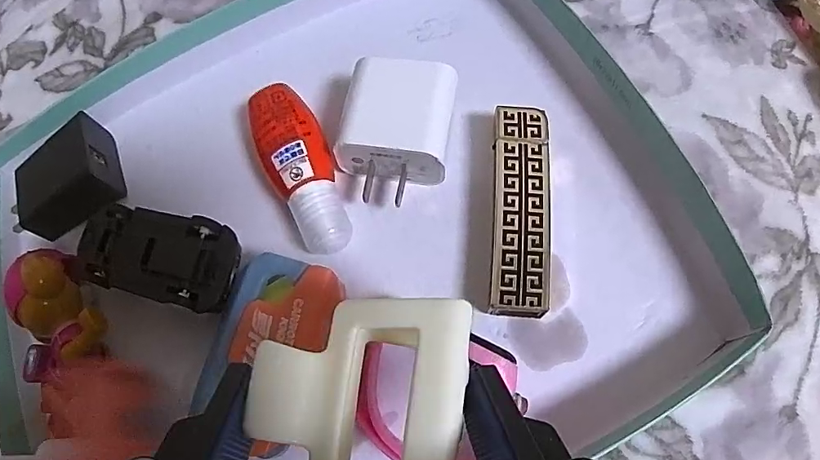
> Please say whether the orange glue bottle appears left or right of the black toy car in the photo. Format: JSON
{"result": "right"}
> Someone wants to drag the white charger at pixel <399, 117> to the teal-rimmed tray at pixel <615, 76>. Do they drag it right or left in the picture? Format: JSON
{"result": "right"}
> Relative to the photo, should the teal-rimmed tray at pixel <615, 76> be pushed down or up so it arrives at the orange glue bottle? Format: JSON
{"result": "down"}
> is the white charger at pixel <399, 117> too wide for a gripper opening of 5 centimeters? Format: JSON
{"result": false}
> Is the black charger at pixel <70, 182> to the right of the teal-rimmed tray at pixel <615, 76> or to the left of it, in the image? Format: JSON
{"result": "left"}
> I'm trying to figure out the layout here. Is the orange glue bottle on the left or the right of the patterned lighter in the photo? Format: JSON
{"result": "left"}
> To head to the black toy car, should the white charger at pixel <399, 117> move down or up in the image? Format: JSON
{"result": "down"}
